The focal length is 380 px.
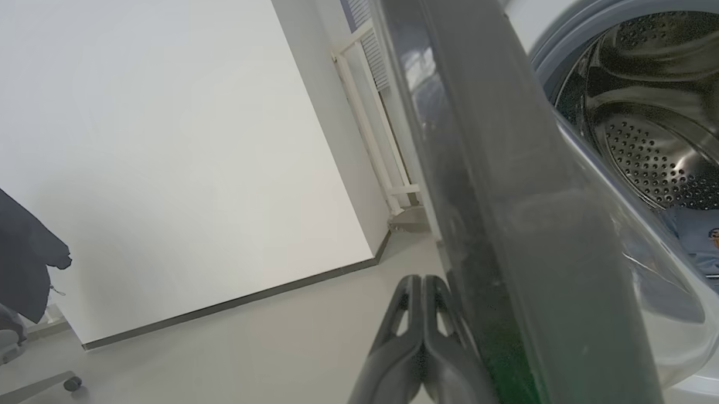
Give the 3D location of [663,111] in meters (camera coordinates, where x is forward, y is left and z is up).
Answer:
(0.514, -0.453, 0.138)

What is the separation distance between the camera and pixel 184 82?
1421 mm

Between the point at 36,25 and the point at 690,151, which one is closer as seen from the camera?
the point at 690,151

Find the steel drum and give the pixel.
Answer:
(659, 156)

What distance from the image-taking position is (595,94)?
22.28 inches

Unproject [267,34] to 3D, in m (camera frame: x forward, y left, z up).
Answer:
(1.330, 0.297, 0.554)

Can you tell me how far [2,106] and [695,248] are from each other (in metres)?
2.113

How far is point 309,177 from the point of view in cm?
145.3

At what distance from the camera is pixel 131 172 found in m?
1.561

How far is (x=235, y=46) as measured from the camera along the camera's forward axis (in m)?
1.351

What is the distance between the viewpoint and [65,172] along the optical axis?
161.9 cm

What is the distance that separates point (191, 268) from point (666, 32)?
1.687m

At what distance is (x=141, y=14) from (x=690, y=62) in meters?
1.567

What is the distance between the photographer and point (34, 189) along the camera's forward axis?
1.642 m

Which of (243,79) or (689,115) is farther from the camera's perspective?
(243,79)

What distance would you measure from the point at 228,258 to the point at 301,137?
0.595 m

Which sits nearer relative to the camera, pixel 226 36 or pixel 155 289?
pixel 226 36

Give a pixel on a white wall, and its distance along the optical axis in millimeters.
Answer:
(148, 101), 1466 millimeters

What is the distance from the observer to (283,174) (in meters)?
1.465
